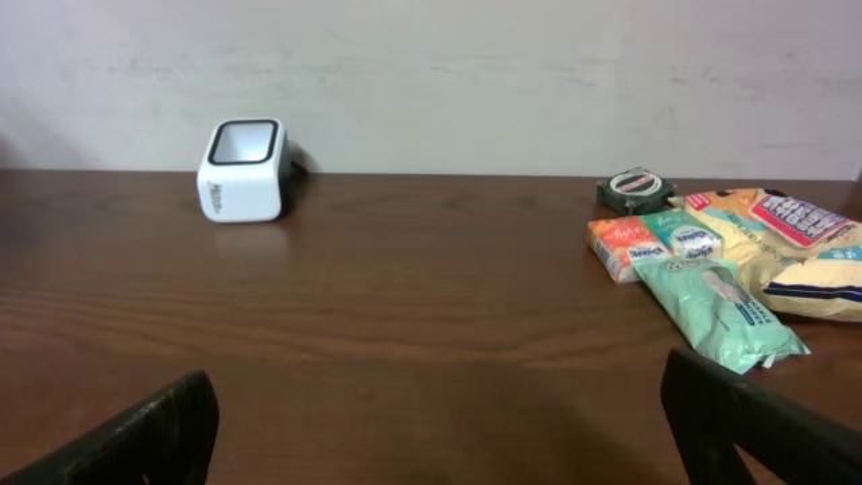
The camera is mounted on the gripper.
Does the end effector have to travel left to line up with the pale green packet @ [734, 332]? (Y/N)
N
How far forward is the pale green packet @ [734, 332], measured from the fingertips along where the gripper points?
around 17.7 centimetres
